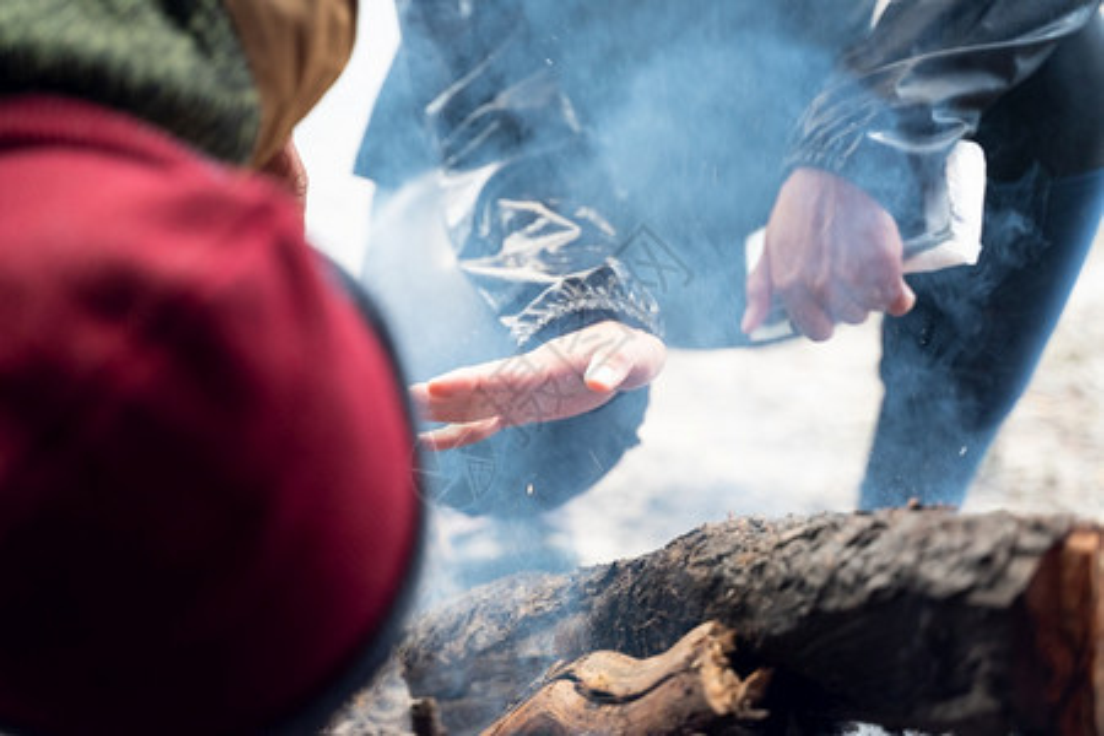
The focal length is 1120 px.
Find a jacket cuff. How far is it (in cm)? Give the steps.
Location: (872, 150)
Edge pixels: (808, 109), (931, 190)
Apparent size = √((931 − 808)² + (190 − 109)²) = 147 px
Physical size ≈ 10.5 cm
Depth = focal length × physical size / apparent size = 1120 × 10.5 / 147 = 80.0 cm
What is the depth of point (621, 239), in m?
0.962
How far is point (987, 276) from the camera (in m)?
0.962
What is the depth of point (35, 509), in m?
0.367
